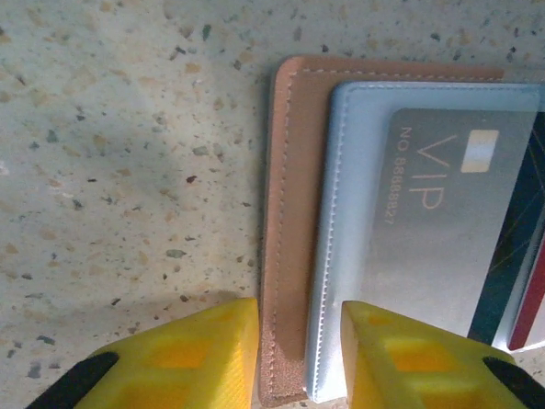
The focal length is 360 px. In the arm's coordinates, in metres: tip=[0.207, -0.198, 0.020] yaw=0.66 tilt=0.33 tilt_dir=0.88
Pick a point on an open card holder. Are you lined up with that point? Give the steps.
Open card holder: at (285, 244)
Where the gripper would land: (292, 304)
Offset right in the image ≈ -0.002 m
Offset up in the image ≈ 0.019 m
Image right, in the arm's axes = (cos(yaw), sin(yaw)) = (cos(0.66), sin(0.66)) = (0.790, 0.613)
Image up, in the arm's axes = (-sin(yaw), cos(yaw)) = (-0.613, 0.790)
Move = offset right × image right + offset up × image up = -0.002 × (0.790, 0.613) + 0.019 × (-0.613, 0.790) = (-0.013, 0.014) m
Goal = tip + move = (0.207, -0.198) + (-0.013, 0.014) = (0.194, -0.184) m
Length of the move = √((-0.013)² + 0.014²) = 0.019 m
Lined up (within 0.02 m)? 0.019 < 0.02, so yes
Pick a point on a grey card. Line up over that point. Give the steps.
Grey card: at (441, 234)
Where the gripper would land: (292, 304)
Offset right in the image ≈ 0.042 m
Offset up in the image ≈ 0.017 m
Image right, in the arm's axes = (cos(yaw), sin(yaw)) = (cos(0.66), sin(0.66)) = (0.790, 0.613)
Image up, in the arm's axes = (-sin(yaw), cos(yaw)) = (-0.613, 0.790)
Move = offset right × image right + offset up × image up = 0.042 × (0.790, 0.613) + 0.017 × (-0.613, 0.790) = (0.023, 0.039) m
Goal = tip + move = (0.207, -0.198) + (0.023, 0.039) = (0.230, -0.159) m
Length of the move = √(0.023² + 0.039²) = 0.045 m
Lined up before the move (within 0.02 m)? 0.045 ≥ 0.02, so no
